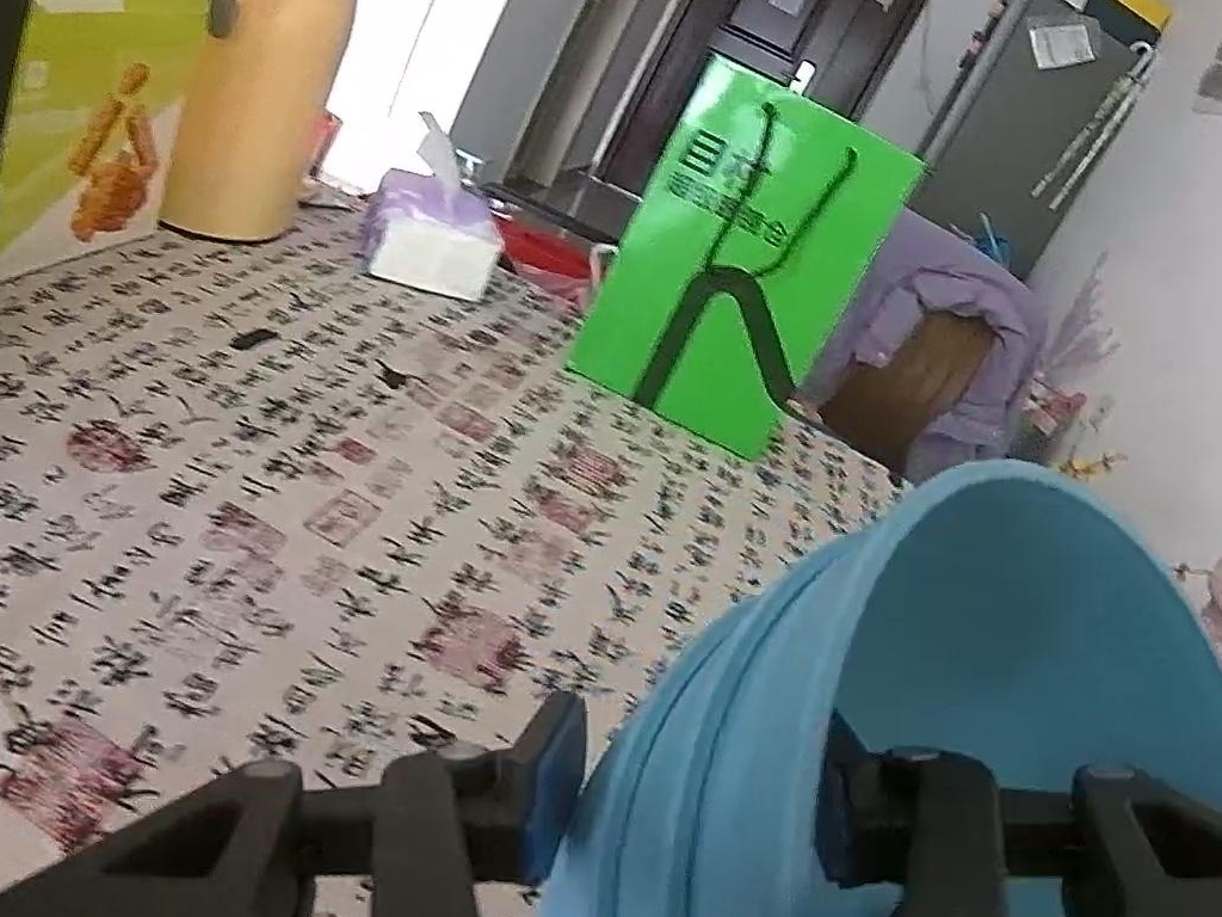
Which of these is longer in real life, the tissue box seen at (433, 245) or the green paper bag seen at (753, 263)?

The green paper bag.

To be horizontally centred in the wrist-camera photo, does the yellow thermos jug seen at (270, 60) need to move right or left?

Right.

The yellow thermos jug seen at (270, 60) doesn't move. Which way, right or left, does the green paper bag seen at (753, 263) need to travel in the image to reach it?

Left.

